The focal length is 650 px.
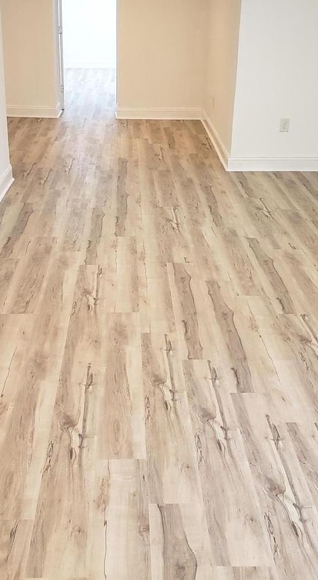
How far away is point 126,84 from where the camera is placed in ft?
25.8

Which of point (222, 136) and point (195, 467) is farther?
point (222, 136)

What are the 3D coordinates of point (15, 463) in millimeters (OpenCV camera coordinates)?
(-496, 596, 2253)

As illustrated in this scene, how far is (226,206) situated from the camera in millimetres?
4906

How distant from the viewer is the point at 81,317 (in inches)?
127

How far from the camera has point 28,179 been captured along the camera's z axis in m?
5.40

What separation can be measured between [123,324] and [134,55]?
546cm

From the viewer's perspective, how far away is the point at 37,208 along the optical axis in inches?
187

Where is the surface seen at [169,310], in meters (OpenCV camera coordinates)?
(0.06, 0.11, 3.33)

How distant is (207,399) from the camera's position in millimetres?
2636

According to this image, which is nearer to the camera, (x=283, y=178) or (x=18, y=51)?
(x=283, y=178)

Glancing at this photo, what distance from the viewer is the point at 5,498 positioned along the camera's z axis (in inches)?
82.7

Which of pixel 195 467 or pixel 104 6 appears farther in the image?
pixel 104 6

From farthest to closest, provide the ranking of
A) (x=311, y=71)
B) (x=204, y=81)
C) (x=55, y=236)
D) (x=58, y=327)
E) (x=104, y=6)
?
(x=104, y=6)
(x=204, y=81)
(x=311, y=71)
(x=55, y=236)
(x=58, y=327)

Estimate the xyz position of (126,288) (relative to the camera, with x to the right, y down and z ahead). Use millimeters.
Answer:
(-178, -10, 3548)

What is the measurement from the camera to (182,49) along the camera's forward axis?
7676 mm

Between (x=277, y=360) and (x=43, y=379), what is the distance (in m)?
1.04

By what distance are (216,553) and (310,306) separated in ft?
5.70

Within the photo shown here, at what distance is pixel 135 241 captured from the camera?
4.20 m

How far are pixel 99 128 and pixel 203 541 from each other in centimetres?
606

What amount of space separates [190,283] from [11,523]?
6.23ft

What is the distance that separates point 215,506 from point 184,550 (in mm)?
209

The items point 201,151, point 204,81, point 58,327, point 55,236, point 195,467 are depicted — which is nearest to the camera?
point 195,467
